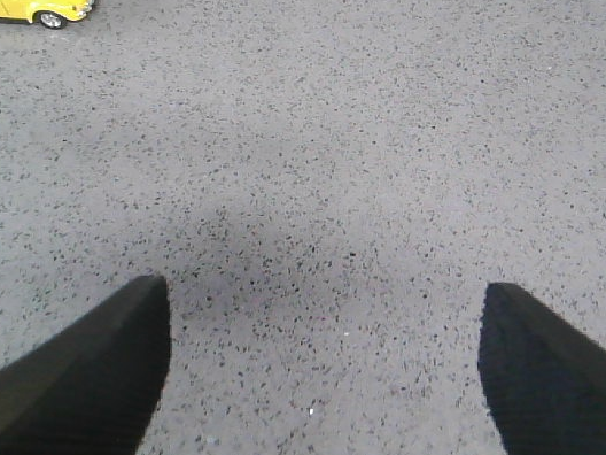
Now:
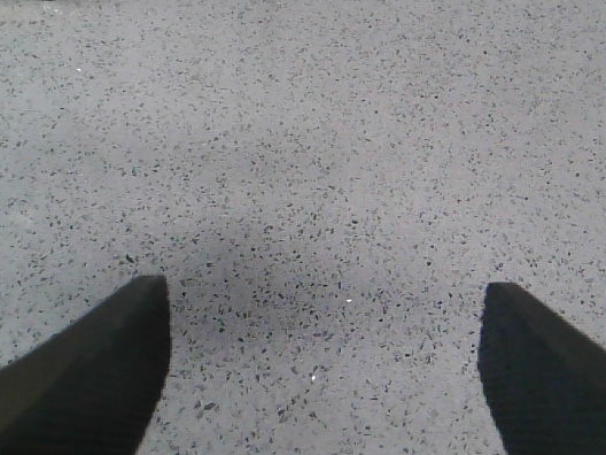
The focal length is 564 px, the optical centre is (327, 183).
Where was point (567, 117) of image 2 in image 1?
[563, 148]
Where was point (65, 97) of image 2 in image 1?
[68, 129]
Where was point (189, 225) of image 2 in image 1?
[190, 259]
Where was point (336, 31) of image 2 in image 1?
[335, 60]
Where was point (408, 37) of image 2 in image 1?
[406, 65]
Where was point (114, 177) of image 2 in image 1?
[116, 210]
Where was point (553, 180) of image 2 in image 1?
[548, 212]
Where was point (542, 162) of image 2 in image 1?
[537, 194]
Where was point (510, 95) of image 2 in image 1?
[506, 126]
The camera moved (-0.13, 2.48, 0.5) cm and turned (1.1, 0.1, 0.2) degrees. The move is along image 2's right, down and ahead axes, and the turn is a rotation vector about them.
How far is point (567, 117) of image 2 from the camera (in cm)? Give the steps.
Match in image 1: (563, 148)
Lens distortion: small
Corrected for the turn = (563, 148) rotated by (-1.1, -0.1, -0.2) degrees = (561, 158)
Shift in y = 158 - 117 = 41 px
Pixels from centre = 158 - 183 = -25 px
Depth = (focal length * move down - pixels from centre * move ahead) / shift = (564 * 2.48 - (-25) * 0.5) / 41 = (1398.72 - (-12.5)) / 41 = 1411.22 / 41 = 34.4 cm
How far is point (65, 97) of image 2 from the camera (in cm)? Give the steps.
Match in image 1: (68, 129)
Lens distortion: small
Corrected for the turn = (68, 129) rotated by (-1.1, -0.1, -0.2) degrees = (67, 141)
Shift in y = 141 - 97 = 44 px
Pixels from centre = 141 - 183 = -42 px
Depth = (focal length * move down - pixels from centre * move ahead) / shift = (564 * 2.48 - (-42) * 0.5) / 44 = (1398.72 - (-21)) / 44 = 1419.72 / 44 = 32.3 cm
